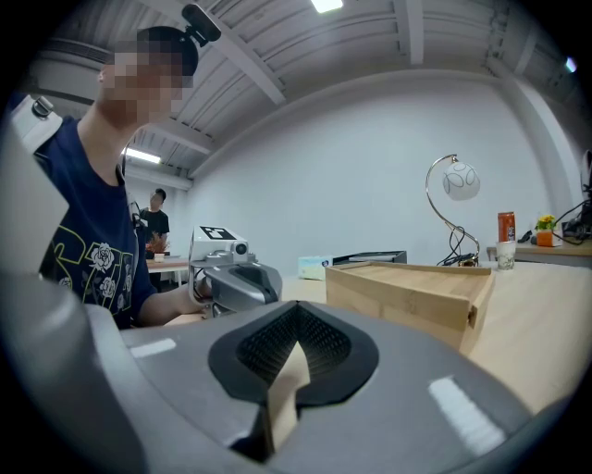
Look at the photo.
distance camera the surface at (302,307)
Report lengths in cm. A rough figure will do.
Answer:
roughly 10 centimetres
Determine the additional camera distance of the surface at (236,293) over the surface at (343,322). Report lengths in cm. A rough figure will do.
Answer:
roughly 5 centimetres
How far is the surface at (318,327) from where the picture was taken? Report lengths in cm. A rough figure will do.
Answer:
roughly 8 centimetres
If I'm looking through this camera, how far away is the surface at (363,331)? Report lengths in cm. A rough figure will do.
Answer:
roughly 6 centimetres
So how far away from us is the surface at (339,326) in this picture? Report lengths in cm. A rough figure will do.
Answer:
roughly 7 centimetres
Camera-to-surface at (321,311) range? Report lengths in cm. A rough figure will do.
Answer:
roughly 9 centimetres
